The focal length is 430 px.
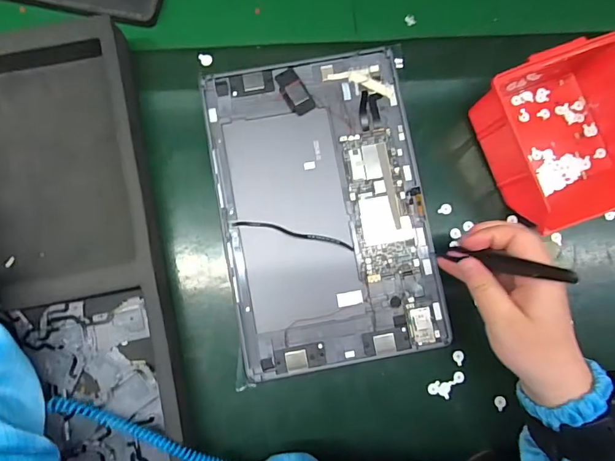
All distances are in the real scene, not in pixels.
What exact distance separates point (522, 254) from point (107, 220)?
0.316 metres

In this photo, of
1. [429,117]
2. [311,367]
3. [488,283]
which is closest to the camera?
[488,283]

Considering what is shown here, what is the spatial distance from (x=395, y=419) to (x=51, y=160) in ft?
1.186

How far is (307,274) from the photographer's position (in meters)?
0.356

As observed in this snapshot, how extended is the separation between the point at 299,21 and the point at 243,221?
0.204 meters

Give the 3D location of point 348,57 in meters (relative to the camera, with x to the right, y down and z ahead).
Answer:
(0.035, -0.150, 0.375)

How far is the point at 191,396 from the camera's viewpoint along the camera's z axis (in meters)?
0.370

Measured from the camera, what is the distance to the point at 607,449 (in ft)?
0.922

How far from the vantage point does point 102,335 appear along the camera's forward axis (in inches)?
13.84

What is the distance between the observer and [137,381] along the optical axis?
344 mm

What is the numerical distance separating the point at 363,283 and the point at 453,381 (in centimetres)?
11.8

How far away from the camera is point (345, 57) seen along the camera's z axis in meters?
0.375

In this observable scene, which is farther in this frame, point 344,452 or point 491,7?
point 491,7

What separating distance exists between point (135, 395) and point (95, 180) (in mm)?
178

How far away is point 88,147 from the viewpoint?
0.360 metres

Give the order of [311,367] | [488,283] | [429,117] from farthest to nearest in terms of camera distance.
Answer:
[429,117], [311,367], [488,283]

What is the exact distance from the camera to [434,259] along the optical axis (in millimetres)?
355

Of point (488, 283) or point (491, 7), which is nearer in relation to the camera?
point (488, 283)

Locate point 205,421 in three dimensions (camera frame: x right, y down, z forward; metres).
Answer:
(-0.086, 0.161, 0.365)

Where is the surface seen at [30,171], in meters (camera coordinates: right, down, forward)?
(-0.232, -0.049, 0.362)

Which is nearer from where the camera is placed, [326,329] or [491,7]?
[326,329]

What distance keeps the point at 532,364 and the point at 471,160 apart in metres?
0.191

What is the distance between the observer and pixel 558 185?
0.388m
